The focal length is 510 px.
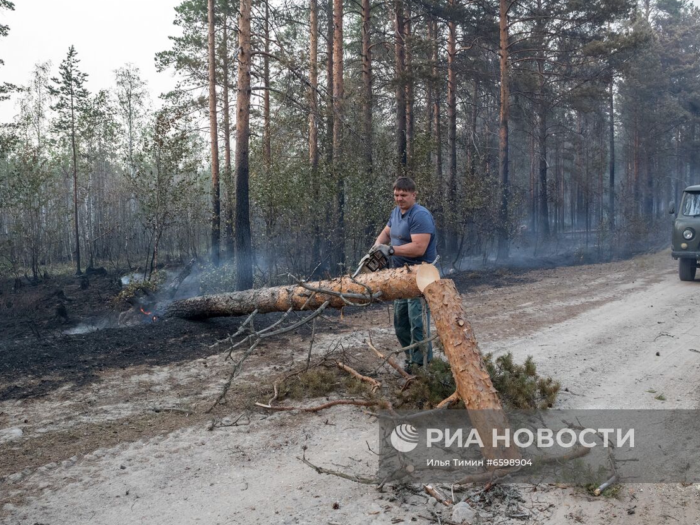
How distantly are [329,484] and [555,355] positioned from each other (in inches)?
161

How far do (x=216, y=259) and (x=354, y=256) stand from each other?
6018 mm

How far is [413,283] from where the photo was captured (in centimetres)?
480

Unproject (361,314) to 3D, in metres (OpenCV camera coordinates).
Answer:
(0.23, 1.00, 9.82)

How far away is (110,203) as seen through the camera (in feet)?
90.4

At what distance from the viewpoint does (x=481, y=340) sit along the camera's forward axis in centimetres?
742

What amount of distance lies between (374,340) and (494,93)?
60.1ft

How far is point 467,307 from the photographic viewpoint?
406 inches

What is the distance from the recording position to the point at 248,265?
11785 mm

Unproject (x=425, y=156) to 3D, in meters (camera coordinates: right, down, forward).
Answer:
(2.09, -2.93, 14.05)

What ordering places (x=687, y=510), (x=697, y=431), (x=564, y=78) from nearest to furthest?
1. (x=687, y=510)
2. (x=697, y=431)
3. (x=564, y=78)

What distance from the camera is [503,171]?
62.2 feet

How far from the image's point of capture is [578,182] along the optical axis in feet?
113

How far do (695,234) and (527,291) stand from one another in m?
4.28

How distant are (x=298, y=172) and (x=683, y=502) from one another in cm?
1061

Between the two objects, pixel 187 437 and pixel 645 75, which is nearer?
pixel 187 437

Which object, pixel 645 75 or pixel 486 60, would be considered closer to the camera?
pixel 486 60

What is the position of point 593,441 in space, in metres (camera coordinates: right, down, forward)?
(1.99, 1.46, 4.12)

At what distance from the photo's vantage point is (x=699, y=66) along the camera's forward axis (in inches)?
1451

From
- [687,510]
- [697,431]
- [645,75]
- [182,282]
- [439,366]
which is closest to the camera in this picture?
[687,510]

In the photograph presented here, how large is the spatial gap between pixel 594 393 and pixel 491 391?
1939 millimetres

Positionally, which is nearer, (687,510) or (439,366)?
(687,510)

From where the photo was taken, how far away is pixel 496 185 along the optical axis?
19.8 m
